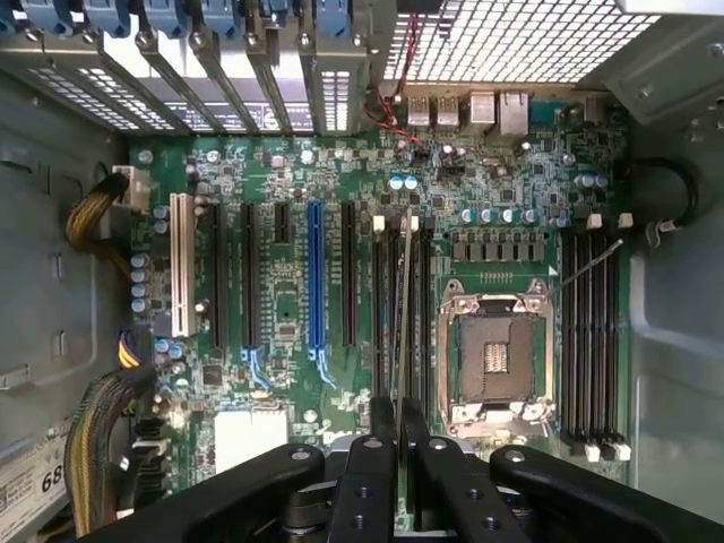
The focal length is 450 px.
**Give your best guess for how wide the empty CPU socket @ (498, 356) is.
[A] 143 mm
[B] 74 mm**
B

